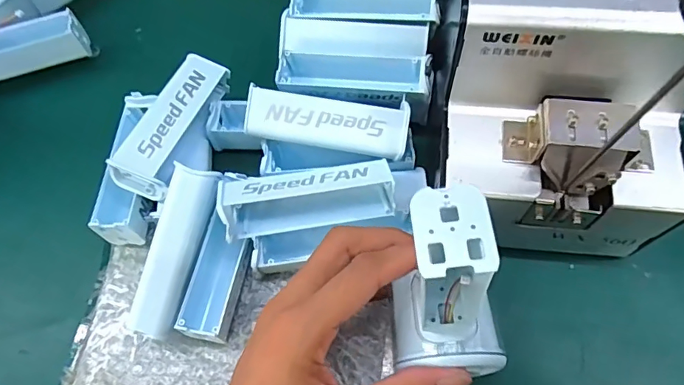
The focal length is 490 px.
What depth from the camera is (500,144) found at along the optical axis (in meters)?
0.262

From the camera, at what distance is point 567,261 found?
31.3cm

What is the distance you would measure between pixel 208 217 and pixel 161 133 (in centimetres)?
6.4

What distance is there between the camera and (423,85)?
1.021 ft

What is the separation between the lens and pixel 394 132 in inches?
11.76

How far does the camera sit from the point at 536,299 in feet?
0.992

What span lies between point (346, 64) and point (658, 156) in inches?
7.83

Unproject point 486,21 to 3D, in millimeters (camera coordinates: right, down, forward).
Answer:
(64, -76, 219)

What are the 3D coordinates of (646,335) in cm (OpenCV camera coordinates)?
(18.0, 8.4, 29.0)

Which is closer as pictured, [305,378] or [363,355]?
[305,378]

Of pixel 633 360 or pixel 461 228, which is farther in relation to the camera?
pixel 633 360

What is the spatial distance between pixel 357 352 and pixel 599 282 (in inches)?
6.19

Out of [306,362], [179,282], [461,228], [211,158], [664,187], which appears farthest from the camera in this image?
[211,158]

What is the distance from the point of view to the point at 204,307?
30.6cm

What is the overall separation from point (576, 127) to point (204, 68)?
0.785 ft

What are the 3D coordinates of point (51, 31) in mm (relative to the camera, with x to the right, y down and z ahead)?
(-221, -122, 373)

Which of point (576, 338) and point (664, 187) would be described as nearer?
point (664, 187)

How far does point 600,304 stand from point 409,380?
0.473 feet

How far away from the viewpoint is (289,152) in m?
0.341

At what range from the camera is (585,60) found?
9.46 inches

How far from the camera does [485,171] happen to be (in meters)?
0.258

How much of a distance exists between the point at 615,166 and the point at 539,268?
9.2 centimetres

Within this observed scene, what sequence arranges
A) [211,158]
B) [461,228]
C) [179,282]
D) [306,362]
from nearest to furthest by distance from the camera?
[461,228]
[306,362]
[179,282]
[211,158]
